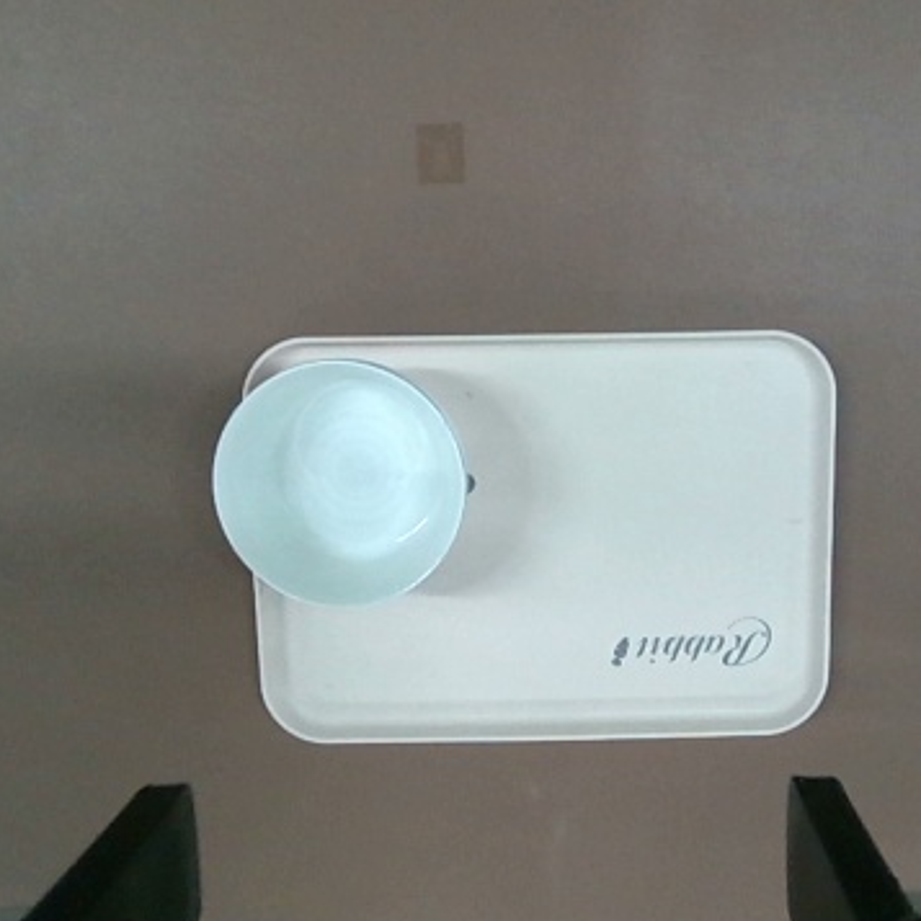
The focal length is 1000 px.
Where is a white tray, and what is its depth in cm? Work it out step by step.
Position in the image: (630, 589)
Edge pixels: (539, 335), (545, 738)
Apparent size = √((545 - 539)² + (738 - 335)²) = 403 px
True size ≈ 22.2 cm
Distance from the camera = focal length × true size / apparent size = 1000 × 22.2 / 403 = 55.1 cm
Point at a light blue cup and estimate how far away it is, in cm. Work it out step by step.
Position in the image: (341, 481)
Edge pixels: (300, 365), (378, 600)
Apparent size = √((378 - 300)² + (600 - 365)²) = 248 px
True size ≈ 12.2 cm
Distance from the camera = focal length × true size / apparent size = 1000 × 12.2 / 248 = 49.2 cm
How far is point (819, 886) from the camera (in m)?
0.130
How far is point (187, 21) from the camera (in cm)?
49.8
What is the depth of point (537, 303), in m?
0.520
